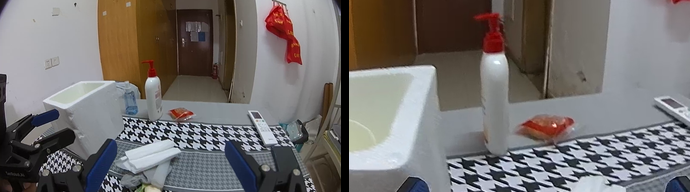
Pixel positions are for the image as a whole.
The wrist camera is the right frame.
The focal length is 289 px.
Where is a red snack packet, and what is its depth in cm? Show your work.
Location: (547, 128)
Endpoints: (518, 127), (570, 130)
Apparent size = sqrt((570 - 518)**2 + (130 - 127)**2) = 52 px
Real size ~ 8.6 cm
Distance from the camera = focal length * real size / apparent size = 289 * 8.6 / 52 = 47.8 cm
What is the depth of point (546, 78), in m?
2.346
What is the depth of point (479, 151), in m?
0.421
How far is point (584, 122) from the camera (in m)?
0.517
